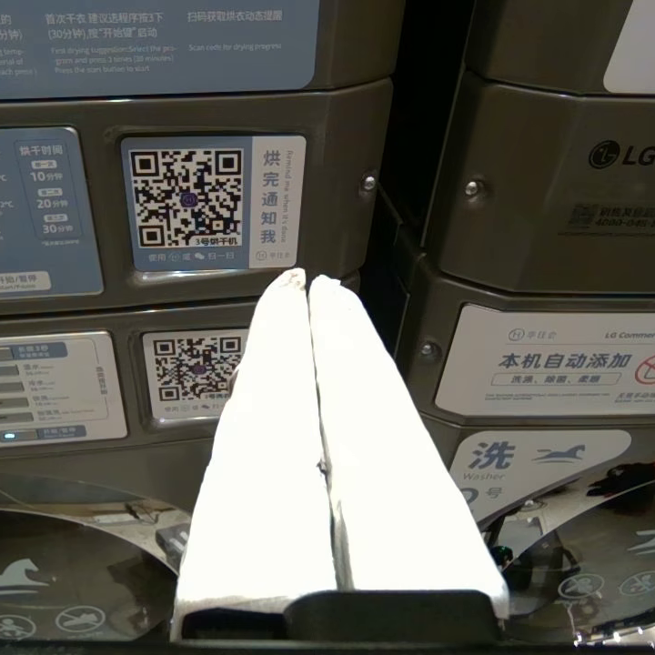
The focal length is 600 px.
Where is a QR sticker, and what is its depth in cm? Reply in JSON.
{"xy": [185, 178], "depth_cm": 33.1}
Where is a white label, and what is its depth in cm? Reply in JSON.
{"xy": [537, 362], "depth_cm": 44.3}
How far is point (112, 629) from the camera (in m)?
0.679
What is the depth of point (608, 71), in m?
0.307
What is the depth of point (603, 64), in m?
0.305
